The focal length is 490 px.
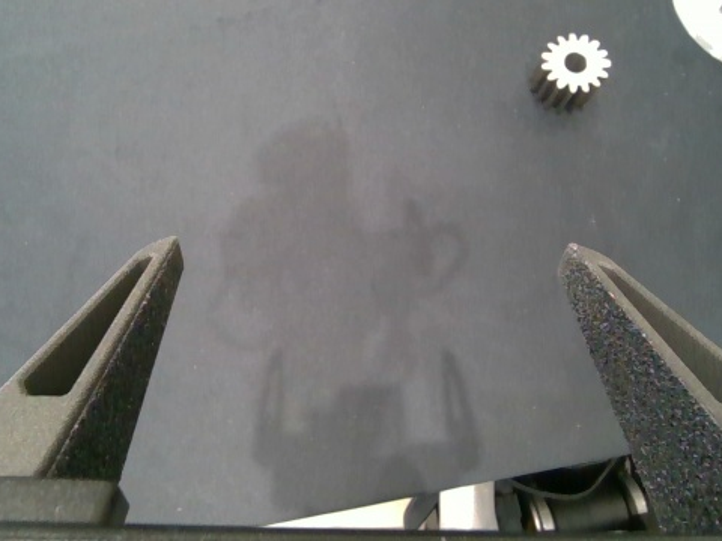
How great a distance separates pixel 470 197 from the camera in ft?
1.082

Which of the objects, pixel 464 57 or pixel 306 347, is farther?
pixel 464 57

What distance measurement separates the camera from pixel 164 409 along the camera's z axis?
30.1cm

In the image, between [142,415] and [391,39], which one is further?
[391,39]

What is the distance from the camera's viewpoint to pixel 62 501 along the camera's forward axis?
0.058 metres

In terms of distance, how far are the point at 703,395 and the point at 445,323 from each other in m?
0.233

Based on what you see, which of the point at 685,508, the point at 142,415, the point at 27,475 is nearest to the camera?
the point at 27,475

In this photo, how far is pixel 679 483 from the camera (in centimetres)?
8.5

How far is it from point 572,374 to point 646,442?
232mm

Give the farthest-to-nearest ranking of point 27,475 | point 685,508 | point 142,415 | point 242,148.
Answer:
1. point 242,148
2. point 142,415
3. point 685,508
4. point 27,475

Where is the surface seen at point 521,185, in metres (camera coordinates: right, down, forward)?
(0.106, -0.057, 0.332)

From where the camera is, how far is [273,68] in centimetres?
34.6

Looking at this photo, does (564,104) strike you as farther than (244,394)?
Yes

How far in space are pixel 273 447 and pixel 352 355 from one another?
75mm

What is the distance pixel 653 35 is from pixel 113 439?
1.369 feet

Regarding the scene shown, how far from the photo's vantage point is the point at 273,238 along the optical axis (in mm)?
323

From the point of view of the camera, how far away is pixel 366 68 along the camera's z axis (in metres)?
0.347

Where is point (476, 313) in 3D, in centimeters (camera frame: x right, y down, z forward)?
(7.3, 2.7, 31.6)

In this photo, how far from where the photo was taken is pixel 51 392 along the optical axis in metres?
0.078

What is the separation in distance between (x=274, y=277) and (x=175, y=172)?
0.103 meters

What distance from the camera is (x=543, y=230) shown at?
327 mm

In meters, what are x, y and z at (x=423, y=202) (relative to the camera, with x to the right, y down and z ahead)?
(0.041, -0.046, 0.329)

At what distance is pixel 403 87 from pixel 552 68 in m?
0.096
